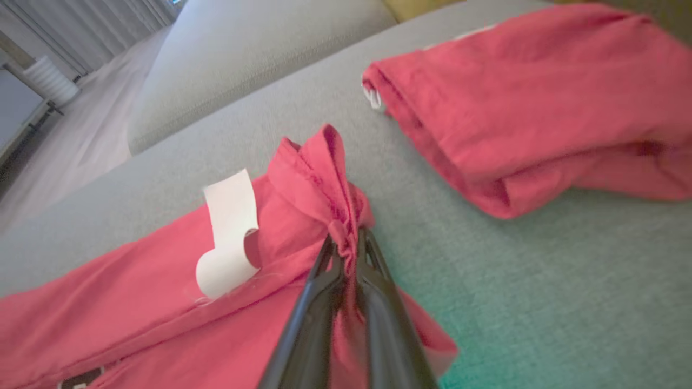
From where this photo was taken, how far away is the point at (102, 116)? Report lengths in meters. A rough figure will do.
1.73 m
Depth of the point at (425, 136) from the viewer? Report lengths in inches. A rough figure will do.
5 in
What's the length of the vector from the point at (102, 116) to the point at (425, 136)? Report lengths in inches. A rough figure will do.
94 in
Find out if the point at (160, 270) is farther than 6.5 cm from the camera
yes
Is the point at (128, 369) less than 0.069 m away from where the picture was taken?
no
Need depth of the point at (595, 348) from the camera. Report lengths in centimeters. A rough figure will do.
10 cm
